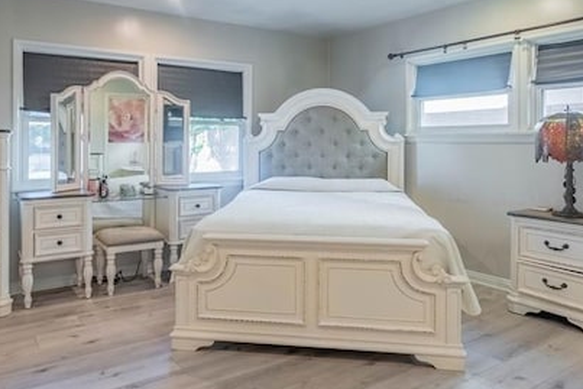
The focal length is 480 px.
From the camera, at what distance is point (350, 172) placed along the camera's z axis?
15.9 feet

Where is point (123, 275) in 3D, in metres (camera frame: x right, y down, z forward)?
(-1.60, 0.77, 4.54)

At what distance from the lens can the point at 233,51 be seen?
512 centimetres

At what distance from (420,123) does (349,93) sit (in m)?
0.99

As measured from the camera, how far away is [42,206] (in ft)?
12.1

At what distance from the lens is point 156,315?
351 cm

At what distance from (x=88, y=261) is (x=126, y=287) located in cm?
47

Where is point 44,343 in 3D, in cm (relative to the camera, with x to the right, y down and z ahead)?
(-156, 94, 298)

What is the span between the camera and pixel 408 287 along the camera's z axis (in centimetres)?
271

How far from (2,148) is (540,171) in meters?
4.08

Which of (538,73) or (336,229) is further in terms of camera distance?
(538,73)

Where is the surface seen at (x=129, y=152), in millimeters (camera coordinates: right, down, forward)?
(-1507, -388, 4431)

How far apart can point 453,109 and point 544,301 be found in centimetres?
199

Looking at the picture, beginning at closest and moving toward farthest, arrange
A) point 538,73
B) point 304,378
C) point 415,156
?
point 304,378, point 538,73, point 415,156

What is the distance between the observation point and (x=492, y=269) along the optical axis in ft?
14.2

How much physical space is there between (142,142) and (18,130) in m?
1.04

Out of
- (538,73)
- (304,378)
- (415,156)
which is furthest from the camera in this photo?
(415,156)

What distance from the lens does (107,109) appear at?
432 cm

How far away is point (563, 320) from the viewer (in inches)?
138

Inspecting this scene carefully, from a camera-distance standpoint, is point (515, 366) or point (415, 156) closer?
point (515, 366)

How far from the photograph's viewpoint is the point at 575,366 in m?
2.78

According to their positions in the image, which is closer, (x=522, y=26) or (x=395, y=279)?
(x=395, y=279)

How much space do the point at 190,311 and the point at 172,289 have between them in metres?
1.34
